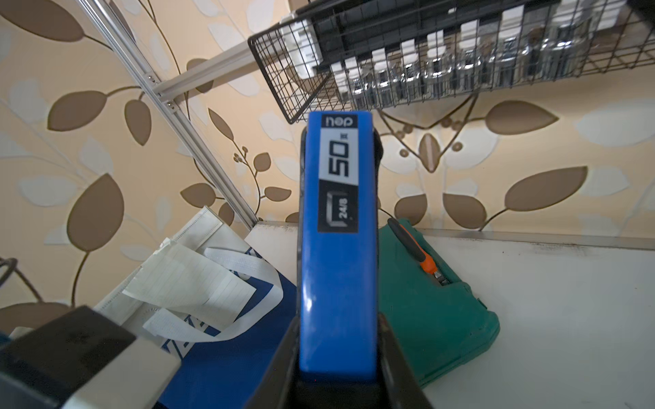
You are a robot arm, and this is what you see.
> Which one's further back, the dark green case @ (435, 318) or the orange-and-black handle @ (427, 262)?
the orange-and-black handle
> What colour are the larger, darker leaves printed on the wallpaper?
The larger, darker leaves are brown.
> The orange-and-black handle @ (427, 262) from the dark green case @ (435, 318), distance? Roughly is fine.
roughly 8 cm
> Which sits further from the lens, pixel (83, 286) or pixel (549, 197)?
pixel (83, 286)
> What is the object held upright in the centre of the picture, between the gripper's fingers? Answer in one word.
Stapler
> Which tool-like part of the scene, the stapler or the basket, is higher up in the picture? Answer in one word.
Basket
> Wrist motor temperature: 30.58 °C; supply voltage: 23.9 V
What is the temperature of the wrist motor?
30.58 °C
